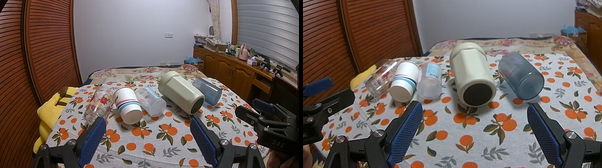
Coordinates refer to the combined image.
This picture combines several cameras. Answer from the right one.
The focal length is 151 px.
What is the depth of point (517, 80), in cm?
27.2
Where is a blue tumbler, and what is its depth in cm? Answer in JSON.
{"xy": [521, 78], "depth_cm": 26.4}
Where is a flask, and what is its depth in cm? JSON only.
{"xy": [473, 75], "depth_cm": 25.7}
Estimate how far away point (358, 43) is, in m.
0.744
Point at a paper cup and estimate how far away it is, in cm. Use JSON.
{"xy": [404, 81], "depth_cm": 30.0}
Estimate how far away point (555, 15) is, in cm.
196.0
